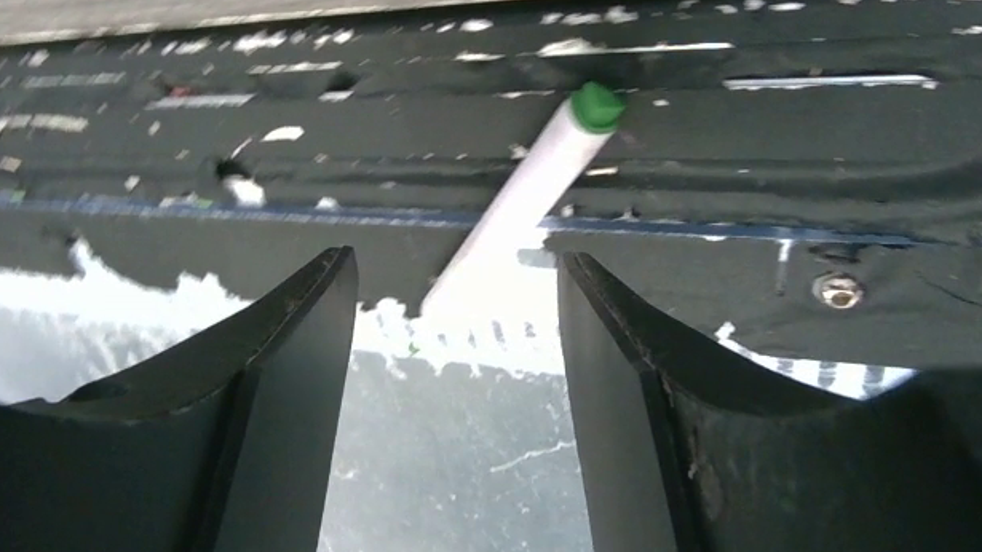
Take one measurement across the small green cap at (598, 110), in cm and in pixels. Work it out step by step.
Physical size ~ 1.2 cm
Opposite edges: (578, 90), (616, 128)
Size in the image = sqrt((616 - 578)**2 + (128 - 90)**2) = 54 px
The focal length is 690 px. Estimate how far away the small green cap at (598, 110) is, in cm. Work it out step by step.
Depth = focal length * physical size / size in the image = 690 * 1.2 / 54 = 15.3 cm
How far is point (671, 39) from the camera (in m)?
0.150
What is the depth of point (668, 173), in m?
0.171
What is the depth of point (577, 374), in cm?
12.4
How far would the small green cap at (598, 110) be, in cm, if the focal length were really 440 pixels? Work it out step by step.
Depth = focal length * physical size / size in the image = 440 * 1.2 / 54 = 9.8 cm
